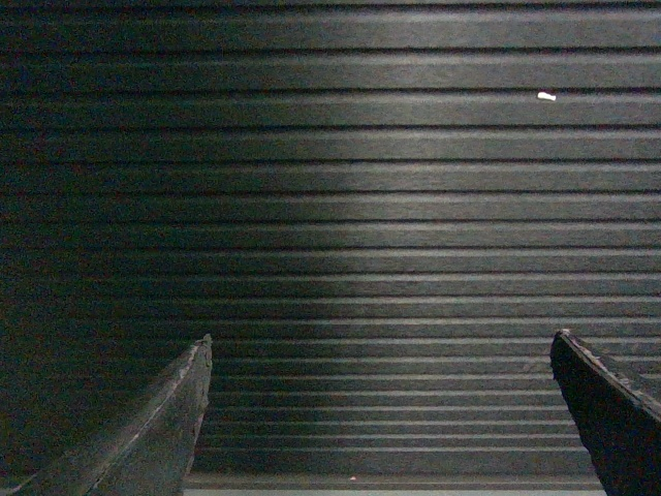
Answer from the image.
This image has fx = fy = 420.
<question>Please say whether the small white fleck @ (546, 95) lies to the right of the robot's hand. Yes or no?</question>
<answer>yes</answer>
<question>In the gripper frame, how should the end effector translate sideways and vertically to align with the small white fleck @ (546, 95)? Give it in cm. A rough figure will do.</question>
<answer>12 to the right, 3 up</answer>
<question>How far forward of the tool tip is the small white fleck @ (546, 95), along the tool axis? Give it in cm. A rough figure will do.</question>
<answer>20</answer>
